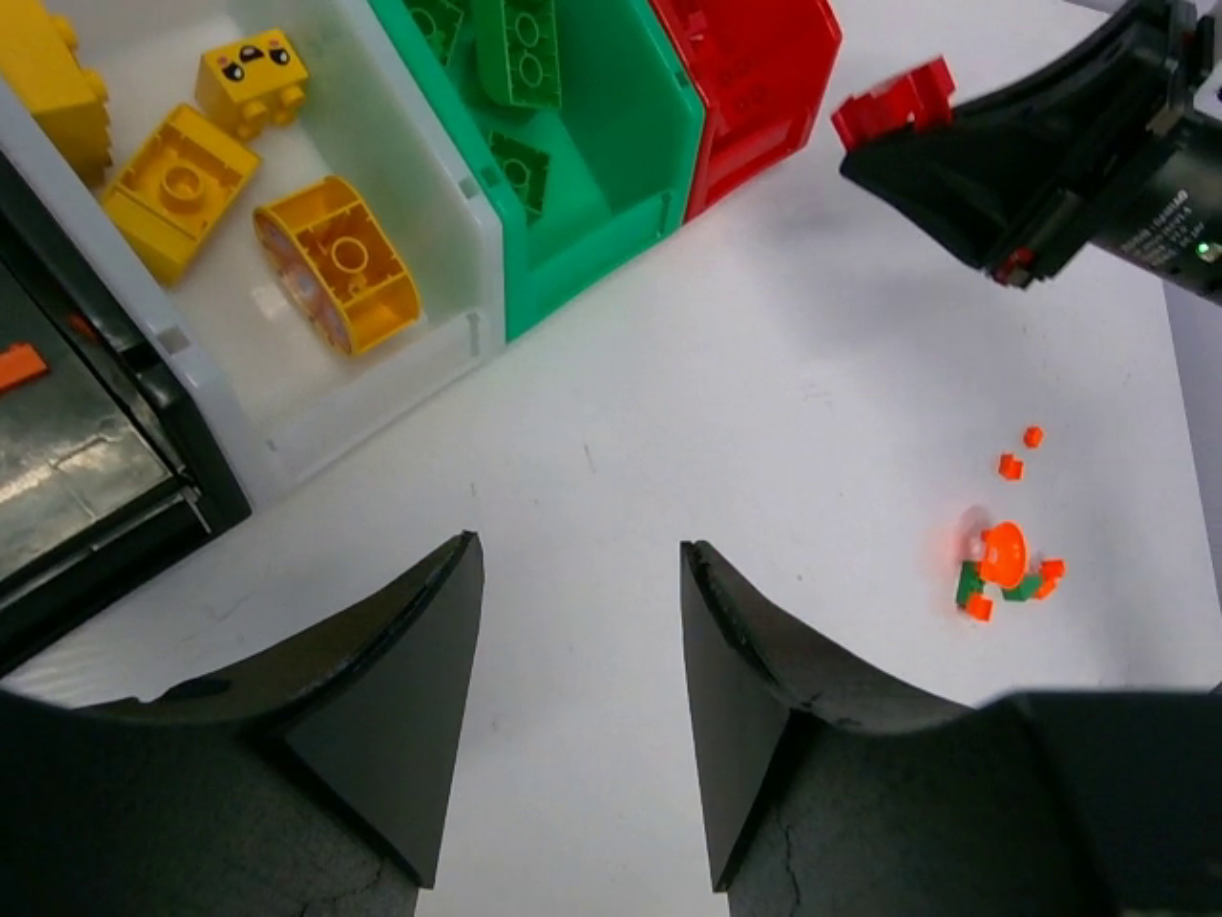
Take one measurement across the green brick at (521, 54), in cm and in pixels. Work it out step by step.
Actual span ≈ 3.6 cm
Endpoints: (478, 54), (558, 54)
Apparent span = 558 − 478 = 80 px
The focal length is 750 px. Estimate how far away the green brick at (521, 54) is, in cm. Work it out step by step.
Depth = focal length × actual span ÷ apparent span = 750 × 3.6 ÷ 80 = 33.8 cm
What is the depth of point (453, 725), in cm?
12.4
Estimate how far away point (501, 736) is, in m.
0.340
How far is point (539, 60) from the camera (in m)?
0.330
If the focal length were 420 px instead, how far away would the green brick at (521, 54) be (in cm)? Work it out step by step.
Depth = focal length × actual span ÷ apparent span = 420 × 3.6 ÷ 80 = 18.9 cm
